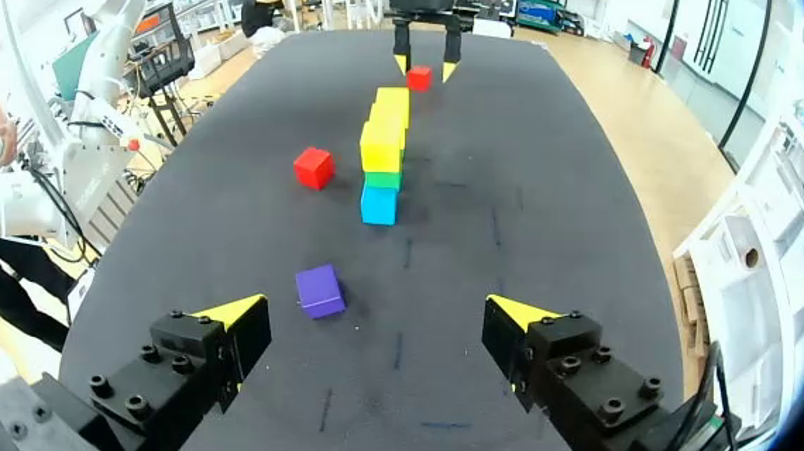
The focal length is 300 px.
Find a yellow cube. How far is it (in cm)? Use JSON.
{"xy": [380, 143], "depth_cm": 22.6}
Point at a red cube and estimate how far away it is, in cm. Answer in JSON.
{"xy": [313, 167], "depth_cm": 29.8}
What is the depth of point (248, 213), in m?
0.30
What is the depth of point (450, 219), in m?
0.28
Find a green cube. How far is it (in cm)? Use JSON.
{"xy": [388, 181], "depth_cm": 26.1}
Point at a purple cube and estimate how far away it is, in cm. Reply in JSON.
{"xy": [316, 283], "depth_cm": 21.2}
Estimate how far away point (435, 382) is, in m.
0.18
